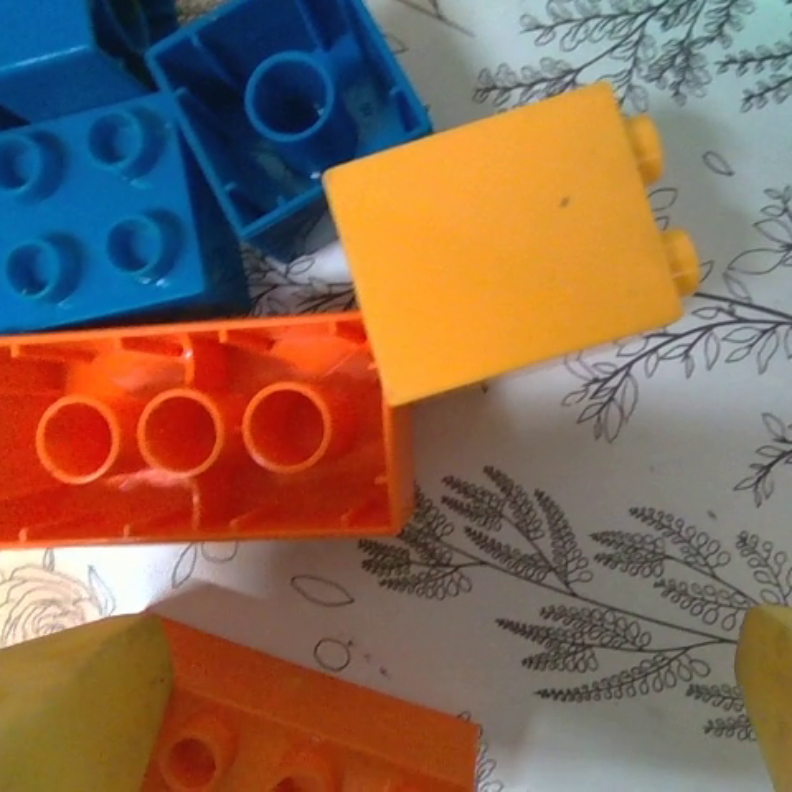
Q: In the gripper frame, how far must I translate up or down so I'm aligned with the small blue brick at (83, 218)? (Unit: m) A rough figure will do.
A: up by 0.06 metres
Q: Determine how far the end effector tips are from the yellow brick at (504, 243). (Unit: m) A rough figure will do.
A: roughly 0.06 metres
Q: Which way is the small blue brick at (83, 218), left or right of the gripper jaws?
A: left
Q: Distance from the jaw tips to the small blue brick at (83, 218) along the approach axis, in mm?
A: roughly 29 millimetres
